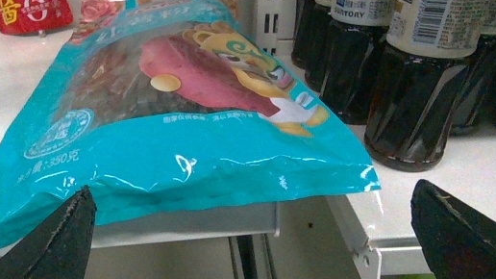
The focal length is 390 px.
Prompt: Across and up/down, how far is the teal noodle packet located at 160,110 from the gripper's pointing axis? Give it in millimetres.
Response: Left: 41 mm / down: 39 mm

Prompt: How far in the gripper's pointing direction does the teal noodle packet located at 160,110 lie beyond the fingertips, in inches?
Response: About 4.8 in

